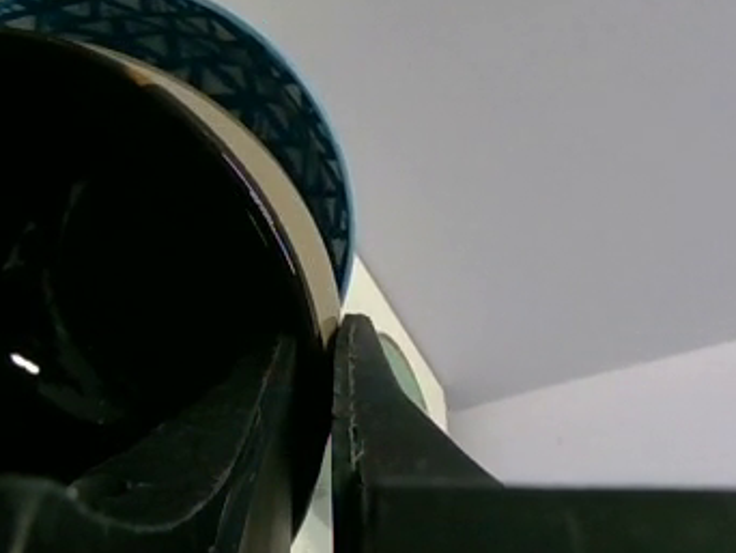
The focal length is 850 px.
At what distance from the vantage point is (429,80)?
59.6 centimetres

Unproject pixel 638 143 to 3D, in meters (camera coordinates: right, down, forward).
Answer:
(0.205, -0.102, 0.642)

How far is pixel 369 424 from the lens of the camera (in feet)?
0.304

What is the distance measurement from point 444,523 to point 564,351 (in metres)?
0.819

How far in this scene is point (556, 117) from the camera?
62.3 centimetres

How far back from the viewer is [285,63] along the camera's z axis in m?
0.192

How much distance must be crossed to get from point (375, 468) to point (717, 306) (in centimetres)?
77.1

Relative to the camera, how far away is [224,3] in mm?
549

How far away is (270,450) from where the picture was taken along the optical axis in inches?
3.38

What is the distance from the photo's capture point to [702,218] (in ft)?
2.299

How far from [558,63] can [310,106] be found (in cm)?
43.5

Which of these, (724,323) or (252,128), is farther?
(724,323)

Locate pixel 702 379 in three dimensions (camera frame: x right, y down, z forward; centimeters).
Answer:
(31.8, 9.7, 81.6)

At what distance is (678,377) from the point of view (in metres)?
0.828

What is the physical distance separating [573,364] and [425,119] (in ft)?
1.115

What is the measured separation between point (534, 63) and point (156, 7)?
17.33 inches

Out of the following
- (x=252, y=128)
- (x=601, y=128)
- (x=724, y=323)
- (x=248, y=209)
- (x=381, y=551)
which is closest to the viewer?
(x=381, y=551)

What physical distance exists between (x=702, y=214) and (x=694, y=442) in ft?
0.723

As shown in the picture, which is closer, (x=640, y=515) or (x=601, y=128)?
(x=640, y=515)

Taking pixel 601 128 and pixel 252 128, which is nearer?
pixel 252 128

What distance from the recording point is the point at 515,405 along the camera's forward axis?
2.897 ft

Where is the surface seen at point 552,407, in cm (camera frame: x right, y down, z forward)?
(18.5, 13.1, 86.5)

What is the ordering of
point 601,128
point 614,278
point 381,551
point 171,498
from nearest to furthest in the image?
point 381,551
point 171,498
point 601,128
point 614,278
